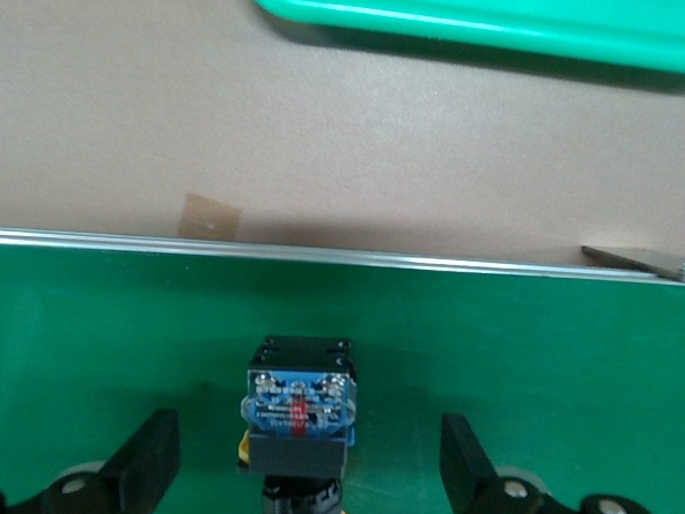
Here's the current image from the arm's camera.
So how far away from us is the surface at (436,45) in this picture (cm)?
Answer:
20.9
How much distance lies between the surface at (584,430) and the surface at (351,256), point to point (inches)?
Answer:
4.4
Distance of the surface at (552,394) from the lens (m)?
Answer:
0.167
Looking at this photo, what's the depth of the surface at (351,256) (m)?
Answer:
0.164
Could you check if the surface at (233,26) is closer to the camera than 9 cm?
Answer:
no
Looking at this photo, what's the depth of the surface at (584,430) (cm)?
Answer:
16.9
